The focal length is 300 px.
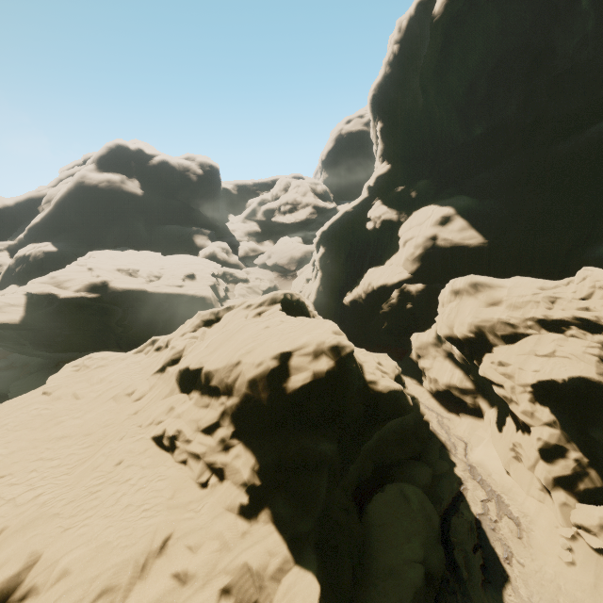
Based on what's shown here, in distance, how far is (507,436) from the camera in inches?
730

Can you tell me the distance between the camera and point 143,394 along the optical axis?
16.2 metres

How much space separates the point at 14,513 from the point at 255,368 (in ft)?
31.3

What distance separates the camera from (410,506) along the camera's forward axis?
581 inches

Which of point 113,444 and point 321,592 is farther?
point 113,444

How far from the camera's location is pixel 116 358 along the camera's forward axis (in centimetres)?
1981

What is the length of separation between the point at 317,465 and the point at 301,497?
1149 mm

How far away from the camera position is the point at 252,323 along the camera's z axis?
1534 centimetres

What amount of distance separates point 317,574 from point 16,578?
28.4 feet

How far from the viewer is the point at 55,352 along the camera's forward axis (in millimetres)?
42688

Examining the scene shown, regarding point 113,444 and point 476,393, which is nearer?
point 113,444

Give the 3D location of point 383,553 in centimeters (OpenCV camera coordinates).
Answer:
(339, 1037, 1241)

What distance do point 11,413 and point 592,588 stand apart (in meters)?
27.7

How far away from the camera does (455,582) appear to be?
42.7 ft

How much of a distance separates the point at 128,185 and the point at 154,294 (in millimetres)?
44236

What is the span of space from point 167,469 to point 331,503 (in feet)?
21.1

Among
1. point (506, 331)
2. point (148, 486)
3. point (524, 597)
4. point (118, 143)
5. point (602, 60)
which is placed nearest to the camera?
point (148, 486)

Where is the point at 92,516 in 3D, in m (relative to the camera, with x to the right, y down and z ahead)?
(-6.80, 7.01, 9.82)

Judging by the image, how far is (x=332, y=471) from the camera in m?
11.5

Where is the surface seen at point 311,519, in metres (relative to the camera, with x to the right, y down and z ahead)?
(0.32, 7.16, 9.90)

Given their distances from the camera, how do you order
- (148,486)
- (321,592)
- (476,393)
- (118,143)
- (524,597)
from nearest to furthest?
(321,592)
(148,486)
(524,597)
(476,393)
(118,143)

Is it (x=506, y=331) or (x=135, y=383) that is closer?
(x=135, y=383)

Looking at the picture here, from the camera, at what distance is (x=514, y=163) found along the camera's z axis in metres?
32.9
